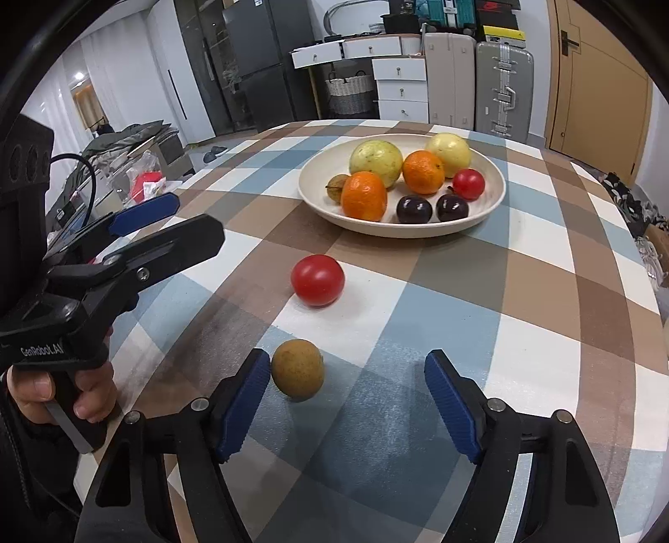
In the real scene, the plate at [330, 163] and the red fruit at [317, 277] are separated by 7.7 inches, point to point.
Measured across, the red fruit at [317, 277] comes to 1.3 inches.
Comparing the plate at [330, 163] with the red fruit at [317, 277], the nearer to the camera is the red fruit.
